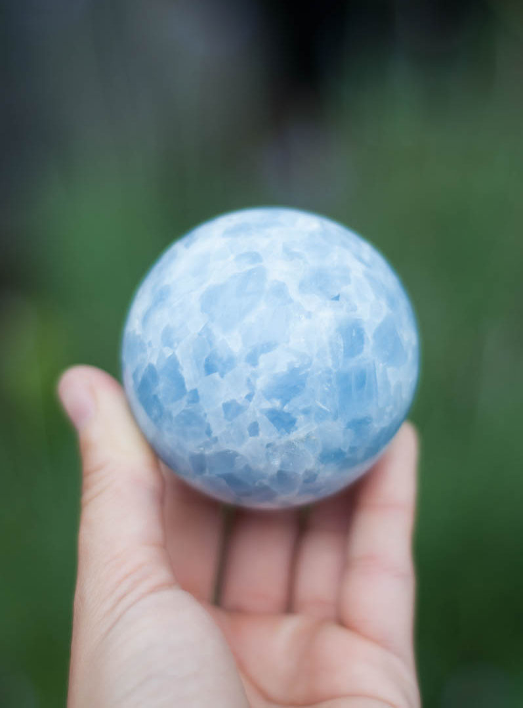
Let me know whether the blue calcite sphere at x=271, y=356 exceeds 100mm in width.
No
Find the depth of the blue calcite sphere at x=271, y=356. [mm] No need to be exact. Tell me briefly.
Approximately 245mm.
